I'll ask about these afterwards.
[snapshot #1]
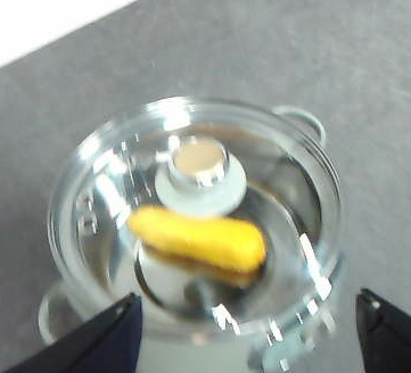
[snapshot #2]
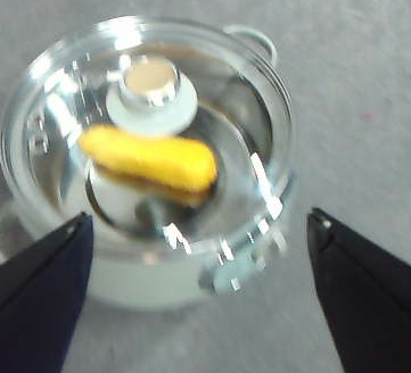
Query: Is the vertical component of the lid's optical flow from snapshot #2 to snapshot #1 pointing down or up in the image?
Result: down
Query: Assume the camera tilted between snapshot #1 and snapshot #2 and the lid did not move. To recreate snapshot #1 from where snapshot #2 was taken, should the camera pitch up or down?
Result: up
